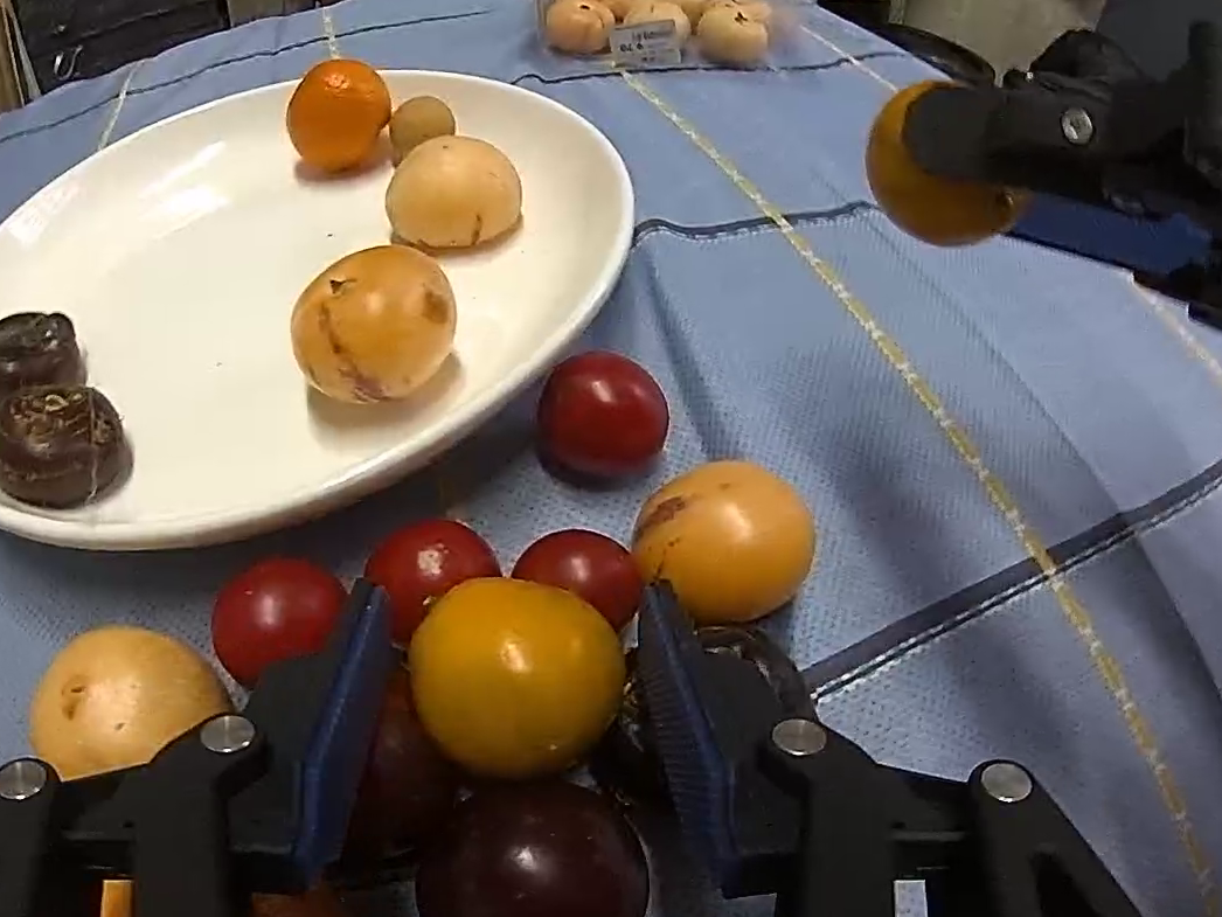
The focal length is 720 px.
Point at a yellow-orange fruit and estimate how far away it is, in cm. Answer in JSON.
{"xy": [516, 651], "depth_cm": 10.7}
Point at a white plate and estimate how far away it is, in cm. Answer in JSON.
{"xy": [140, 230], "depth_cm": 27.4}
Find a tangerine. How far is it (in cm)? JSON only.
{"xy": [339, 113], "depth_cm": 26.8}
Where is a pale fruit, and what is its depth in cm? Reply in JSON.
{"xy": [123, 703], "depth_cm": 11.3}
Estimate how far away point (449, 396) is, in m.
0.194
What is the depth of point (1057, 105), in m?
0.083
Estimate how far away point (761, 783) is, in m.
0.071
